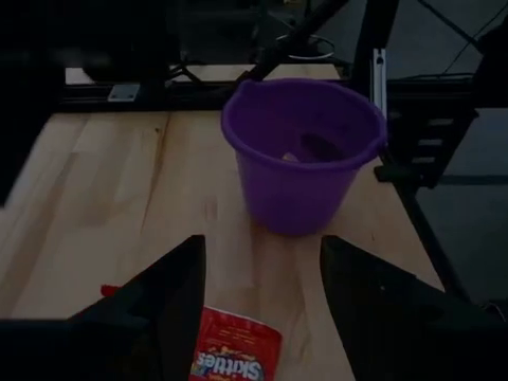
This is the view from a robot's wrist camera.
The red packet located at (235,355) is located 22.6 cm from the end effector's fingertips.
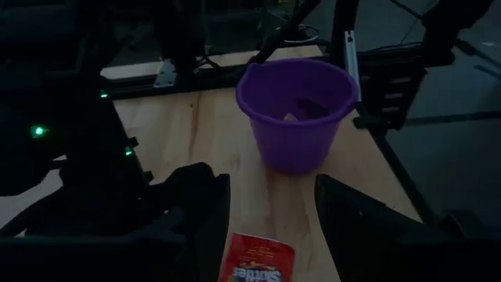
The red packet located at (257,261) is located 23.1 cm from the end effector's fingertips.
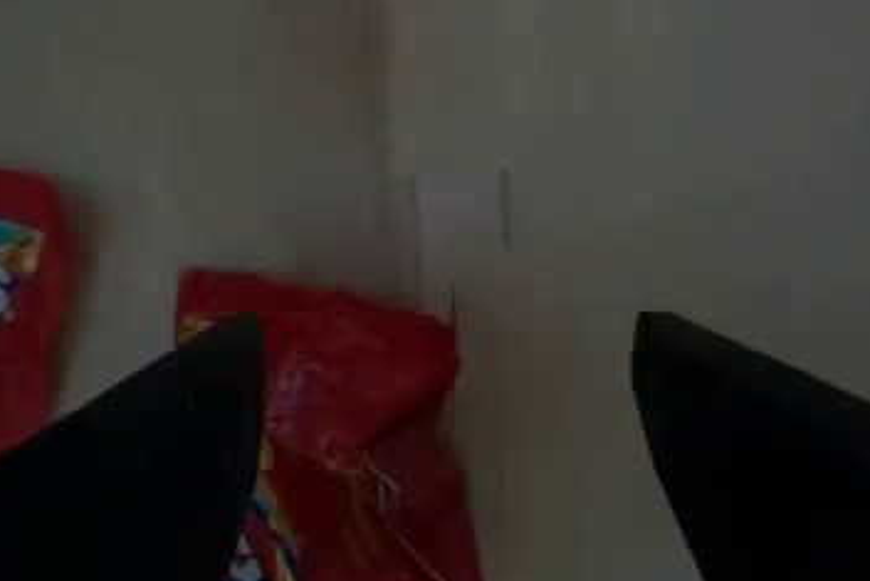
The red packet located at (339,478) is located 3.6 cm from the end effector's fingertips.
